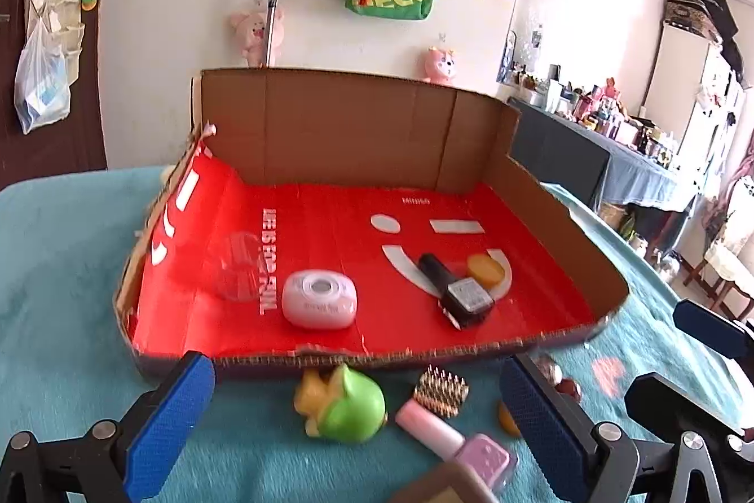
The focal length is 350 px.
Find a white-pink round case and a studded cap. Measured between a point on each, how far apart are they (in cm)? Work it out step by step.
White-pink round case: at (320, 299), depth ≈ 22.7 cm
Studded cap: at (441, 390), depth ≈ 19.1 cm
Gap across the image ≈ 9.0 cm
Depth gap = 22.7 - 19.1 = 3.6 cm
Straight-line distance = √(gap across the image² + depth gap²) = √(9.0² + 3.6²) = 9.7 cm
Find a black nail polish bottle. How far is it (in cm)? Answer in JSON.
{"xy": [457, 289], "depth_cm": 26.3}
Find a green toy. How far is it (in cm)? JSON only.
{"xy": [349, 403], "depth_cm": 16.3}
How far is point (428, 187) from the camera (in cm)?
43.1
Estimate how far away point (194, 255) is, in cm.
24.8
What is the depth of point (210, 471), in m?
0.148
